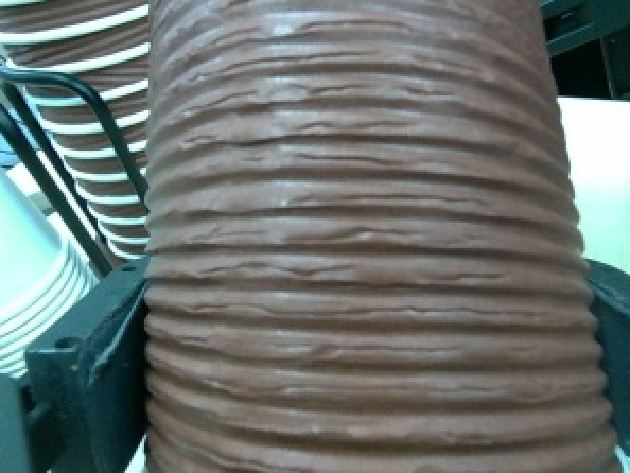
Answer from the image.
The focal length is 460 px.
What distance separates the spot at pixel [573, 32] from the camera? 165 millimetres
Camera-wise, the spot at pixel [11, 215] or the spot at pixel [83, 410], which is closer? The spot at pixel [83, 410]
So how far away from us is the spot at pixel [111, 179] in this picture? 233 millimetres
